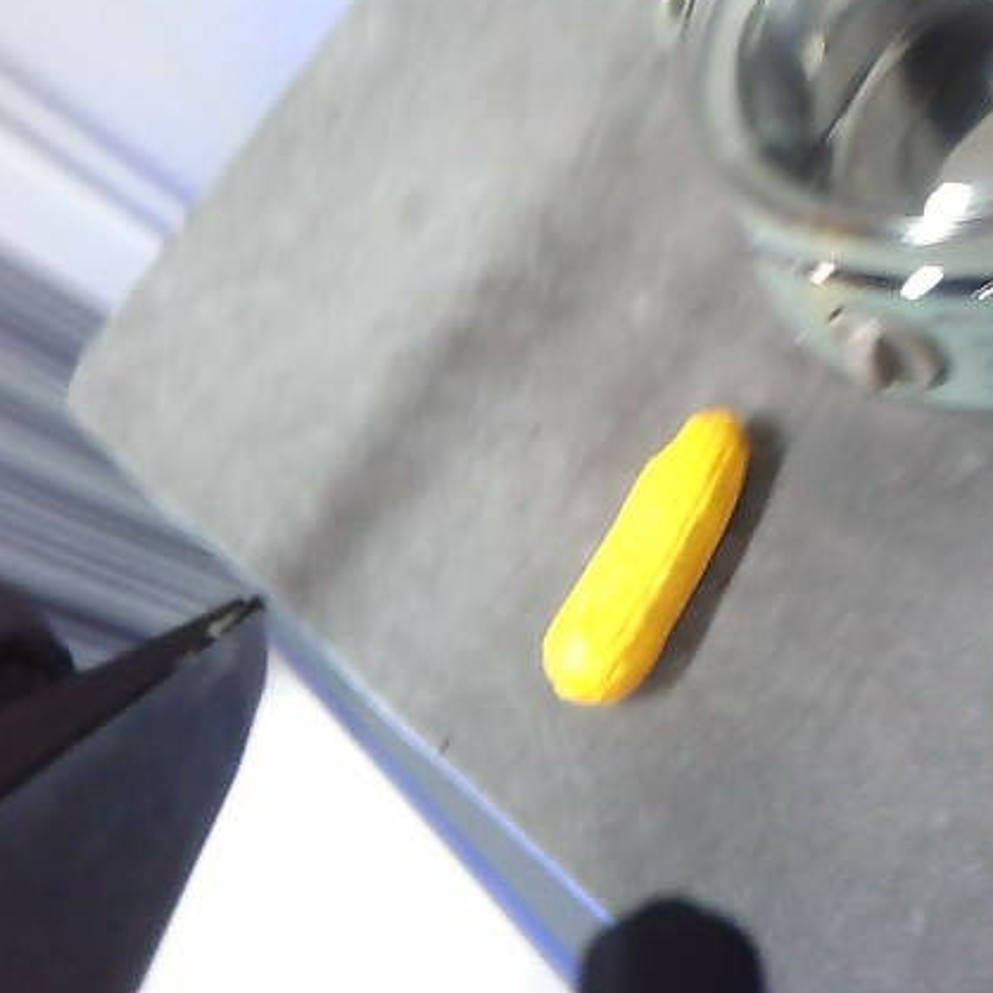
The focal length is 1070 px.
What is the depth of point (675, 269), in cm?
54.8
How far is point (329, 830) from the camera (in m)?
0.49
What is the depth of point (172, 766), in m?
0.10
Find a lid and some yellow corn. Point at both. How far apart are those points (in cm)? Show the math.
Lid: at (941, 43), depth ≈ 45.3 cm
Yellow corn: at (609, 630), depth ≈ 41.9 cm
Offset in the image plane ≈ 27.8 cm
Depth offset = 45.3 - 41.9 = 3.4 cm
Distance = √(offset in the image plane² + depth offset²) = √(27.8² + 3.4²) = 28.0 cm
